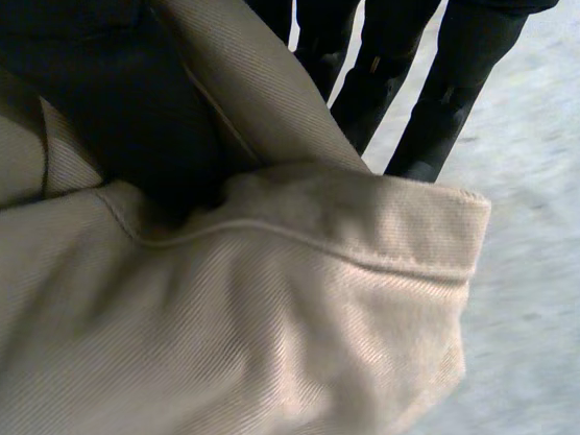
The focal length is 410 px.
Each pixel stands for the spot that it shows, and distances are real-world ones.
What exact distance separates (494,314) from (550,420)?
0.440ft

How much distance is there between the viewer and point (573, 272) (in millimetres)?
540

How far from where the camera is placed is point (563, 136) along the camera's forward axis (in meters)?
0.581

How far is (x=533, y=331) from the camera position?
1.731 feet

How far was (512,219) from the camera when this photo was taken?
0.561 meters

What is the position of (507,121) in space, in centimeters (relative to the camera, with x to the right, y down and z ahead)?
(30.7, -13.6, 59.2)

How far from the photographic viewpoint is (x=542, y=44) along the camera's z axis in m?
0.615

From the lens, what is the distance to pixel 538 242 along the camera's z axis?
552 mm

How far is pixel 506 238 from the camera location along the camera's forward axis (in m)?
0.556

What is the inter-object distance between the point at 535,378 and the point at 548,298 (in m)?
0.100

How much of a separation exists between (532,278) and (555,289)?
3.0cm

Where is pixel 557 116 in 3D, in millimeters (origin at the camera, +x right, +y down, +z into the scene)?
(374, -142, 588)

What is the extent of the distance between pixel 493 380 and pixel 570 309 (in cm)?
13.2

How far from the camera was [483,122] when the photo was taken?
1.951 feet

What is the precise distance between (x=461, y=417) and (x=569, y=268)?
235 mm

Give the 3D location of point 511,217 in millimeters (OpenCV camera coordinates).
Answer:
(297, 0, 562)

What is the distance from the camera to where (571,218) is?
55.5 cm

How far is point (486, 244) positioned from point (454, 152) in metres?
0.135
